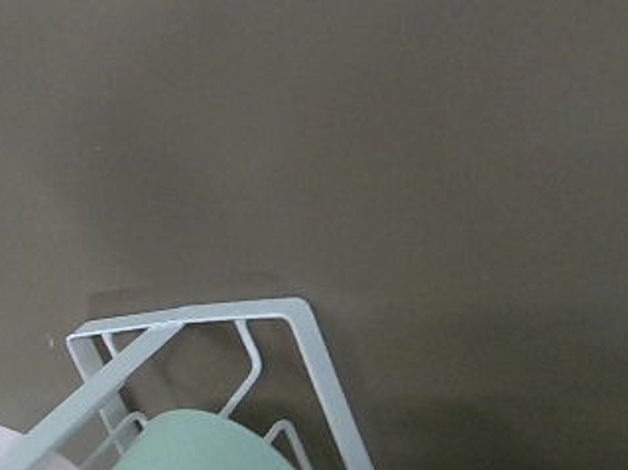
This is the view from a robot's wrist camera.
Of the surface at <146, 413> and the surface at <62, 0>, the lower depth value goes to the surface at <62, 0>.
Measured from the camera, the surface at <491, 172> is 32cm away.
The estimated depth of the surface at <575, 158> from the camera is 30cm.
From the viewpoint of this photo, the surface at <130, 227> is 42cm away.
